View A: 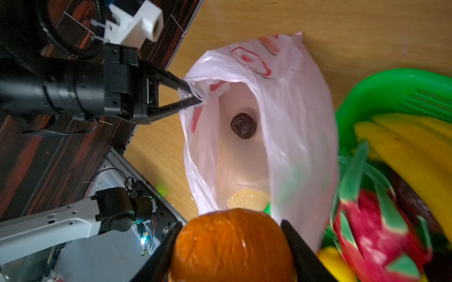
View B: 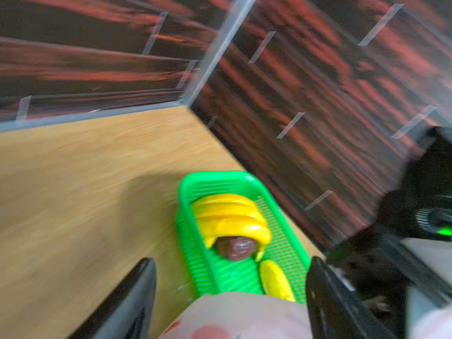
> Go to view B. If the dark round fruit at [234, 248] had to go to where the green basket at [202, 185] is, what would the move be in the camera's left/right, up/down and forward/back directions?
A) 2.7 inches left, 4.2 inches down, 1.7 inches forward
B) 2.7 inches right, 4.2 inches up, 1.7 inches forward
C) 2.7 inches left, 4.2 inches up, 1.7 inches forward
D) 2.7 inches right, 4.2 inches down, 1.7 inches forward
C
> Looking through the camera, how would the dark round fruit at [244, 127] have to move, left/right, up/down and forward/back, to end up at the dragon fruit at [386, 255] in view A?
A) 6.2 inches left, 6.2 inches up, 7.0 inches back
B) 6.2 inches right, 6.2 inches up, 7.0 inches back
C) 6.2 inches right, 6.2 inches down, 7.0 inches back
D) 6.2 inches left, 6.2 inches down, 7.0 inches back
C
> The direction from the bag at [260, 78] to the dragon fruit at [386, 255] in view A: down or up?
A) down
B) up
A
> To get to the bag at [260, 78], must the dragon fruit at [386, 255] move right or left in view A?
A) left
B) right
A
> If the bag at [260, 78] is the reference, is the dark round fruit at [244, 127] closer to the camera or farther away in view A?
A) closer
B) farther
B
